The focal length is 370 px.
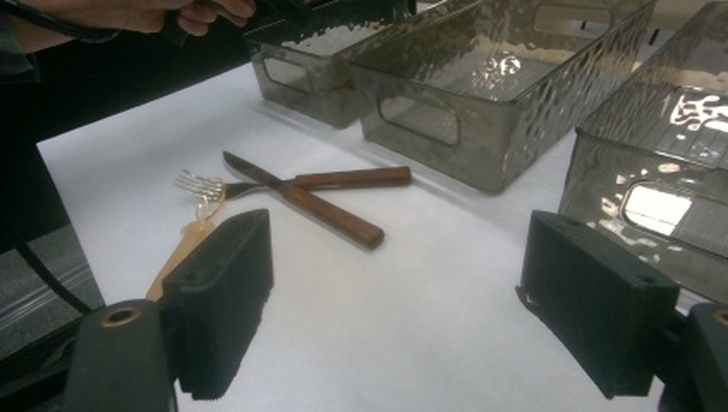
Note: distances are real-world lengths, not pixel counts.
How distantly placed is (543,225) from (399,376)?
0.131m

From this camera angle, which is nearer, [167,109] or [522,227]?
[522,227]

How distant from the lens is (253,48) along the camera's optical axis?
0.420 meters

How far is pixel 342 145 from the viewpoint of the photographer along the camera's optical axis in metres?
0.366

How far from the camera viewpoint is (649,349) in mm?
68

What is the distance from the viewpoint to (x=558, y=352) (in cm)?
18.8

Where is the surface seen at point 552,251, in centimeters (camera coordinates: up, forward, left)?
(-1.1, 8.9, -4.5)

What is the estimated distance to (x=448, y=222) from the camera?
0.268m

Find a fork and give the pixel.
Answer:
(198, 184)

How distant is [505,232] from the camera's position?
253 mm

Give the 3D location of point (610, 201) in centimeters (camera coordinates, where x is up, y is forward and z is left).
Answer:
(0.2, 20.4, -13.6)

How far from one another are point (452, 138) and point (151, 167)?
0.302 metres

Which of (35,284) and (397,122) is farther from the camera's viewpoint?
(35,284)

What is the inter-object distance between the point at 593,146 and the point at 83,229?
0.387 metres

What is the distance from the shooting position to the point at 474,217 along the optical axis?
268mm

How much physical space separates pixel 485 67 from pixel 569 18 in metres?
0.099

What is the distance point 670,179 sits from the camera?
0.577ft

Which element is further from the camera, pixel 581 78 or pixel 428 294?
pixel 581 78
